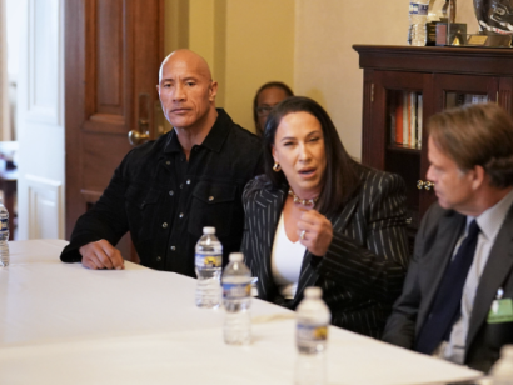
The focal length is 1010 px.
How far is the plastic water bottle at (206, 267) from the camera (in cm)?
297.1
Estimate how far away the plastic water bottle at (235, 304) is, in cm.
251.6
